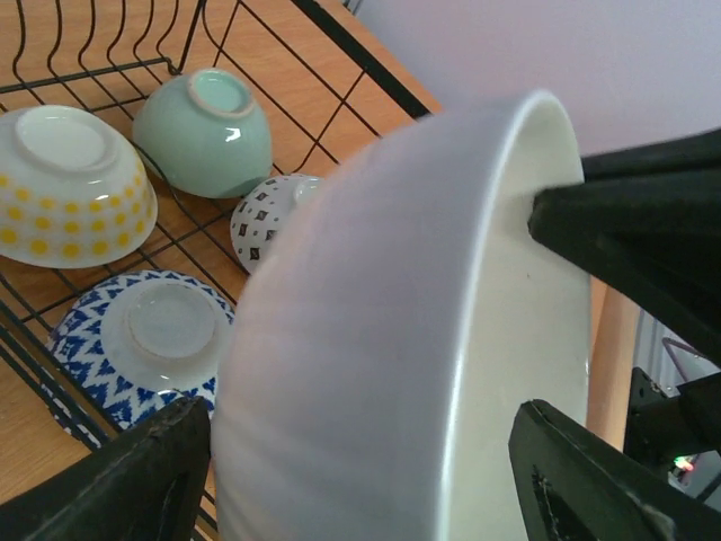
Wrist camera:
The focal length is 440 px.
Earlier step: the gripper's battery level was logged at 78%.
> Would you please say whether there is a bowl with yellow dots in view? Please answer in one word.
Yes
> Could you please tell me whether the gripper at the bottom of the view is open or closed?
Open, jaws apart
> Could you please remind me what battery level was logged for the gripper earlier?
78%
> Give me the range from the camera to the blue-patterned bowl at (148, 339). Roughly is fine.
Estimated at 23 centimeters.
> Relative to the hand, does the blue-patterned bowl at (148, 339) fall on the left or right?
Left!
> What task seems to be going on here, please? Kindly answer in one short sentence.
Bowls are being moved to or from a black wire dish rack.
